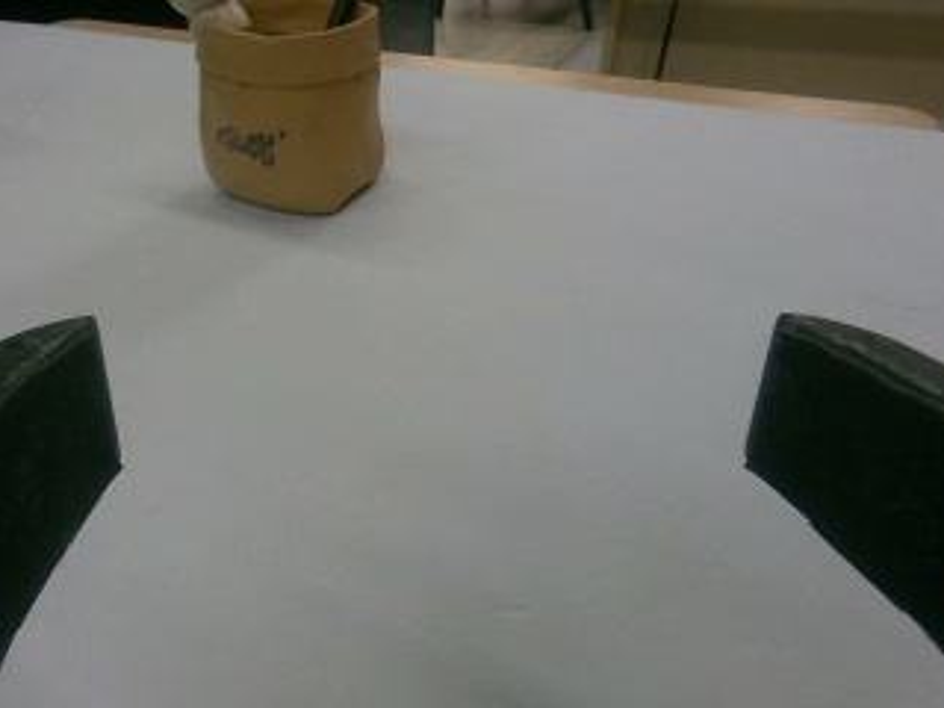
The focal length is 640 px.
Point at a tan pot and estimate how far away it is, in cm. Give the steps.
Pixel: (290, 110)
Edges: (202, 107), (376, 107)
Apparent span = 376 − 202 = 174 px
Actual span ≈ 7.6 cm
Distance = focal length × actual span / apparent span = 640 × 7.6 / 174 = 28.0 cm
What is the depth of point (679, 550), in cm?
15.2
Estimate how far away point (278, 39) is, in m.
0.242
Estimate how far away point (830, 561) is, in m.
0.147
